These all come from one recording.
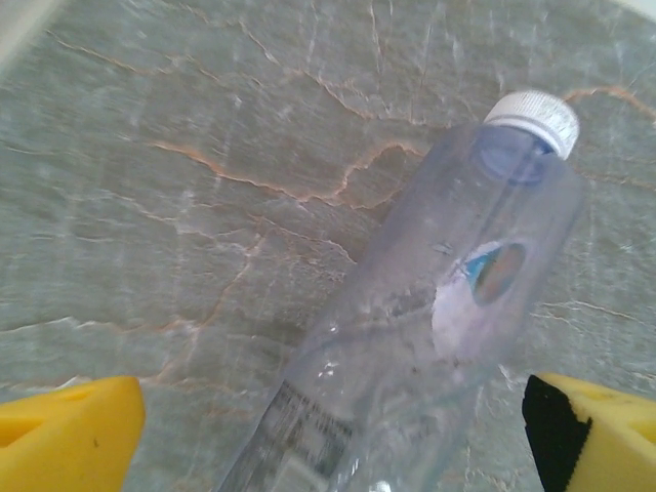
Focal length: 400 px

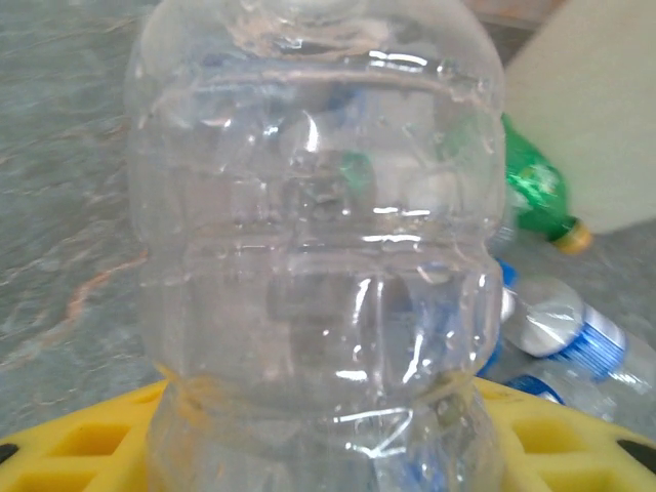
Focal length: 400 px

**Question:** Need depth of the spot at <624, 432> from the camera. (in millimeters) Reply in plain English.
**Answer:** 63 millimeters from the camera.

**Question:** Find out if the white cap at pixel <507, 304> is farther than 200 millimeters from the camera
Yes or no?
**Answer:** yes

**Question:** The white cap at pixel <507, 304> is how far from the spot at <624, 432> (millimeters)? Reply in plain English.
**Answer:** Somewhere around 240 millimeters.

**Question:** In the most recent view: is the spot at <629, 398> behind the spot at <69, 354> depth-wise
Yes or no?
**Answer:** yes

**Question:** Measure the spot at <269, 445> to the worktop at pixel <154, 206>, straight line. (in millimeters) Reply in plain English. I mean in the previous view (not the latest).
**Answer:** 104 millimeters

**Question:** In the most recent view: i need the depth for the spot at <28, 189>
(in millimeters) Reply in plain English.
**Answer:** 231 millimeters, roughly.

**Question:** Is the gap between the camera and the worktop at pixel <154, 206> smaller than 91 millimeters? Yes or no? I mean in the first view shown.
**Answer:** no

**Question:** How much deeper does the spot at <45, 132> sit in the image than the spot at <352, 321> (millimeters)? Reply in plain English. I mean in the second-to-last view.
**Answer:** It's 54 millimeters deeper.

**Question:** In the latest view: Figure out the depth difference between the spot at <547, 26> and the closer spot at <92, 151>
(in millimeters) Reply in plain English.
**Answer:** The spot at <547, 26> is farther by 126 millimeters.

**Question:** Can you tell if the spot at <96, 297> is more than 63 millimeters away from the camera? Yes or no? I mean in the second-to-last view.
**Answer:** yes

